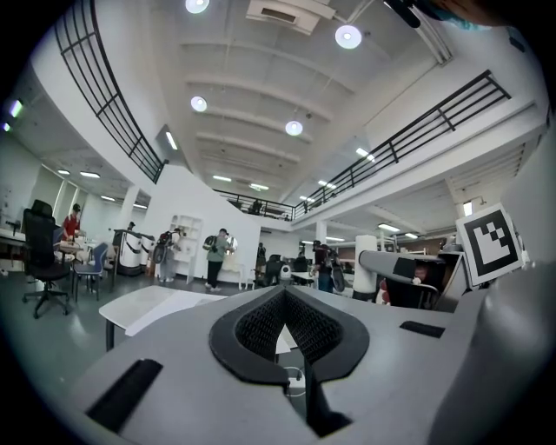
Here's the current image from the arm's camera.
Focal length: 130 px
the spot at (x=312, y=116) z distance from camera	4.28 meters.
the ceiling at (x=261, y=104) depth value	3.98 meters.
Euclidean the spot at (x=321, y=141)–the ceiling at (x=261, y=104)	2.84 meters.
